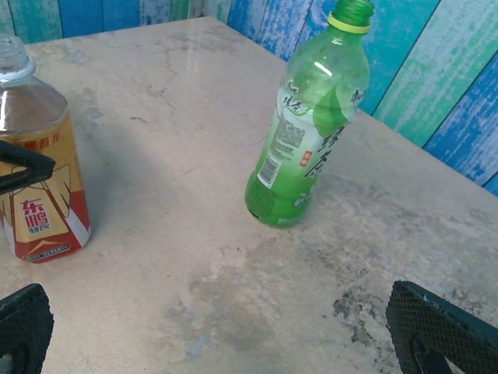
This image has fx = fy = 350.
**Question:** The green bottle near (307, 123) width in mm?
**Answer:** 61 mm

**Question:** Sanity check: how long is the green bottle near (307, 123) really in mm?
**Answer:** 214 mm

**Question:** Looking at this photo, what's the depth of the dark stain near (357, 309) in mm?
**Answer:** 318 mm

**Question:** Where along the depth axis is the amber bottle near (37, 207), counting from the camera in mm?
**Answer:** 256 mm

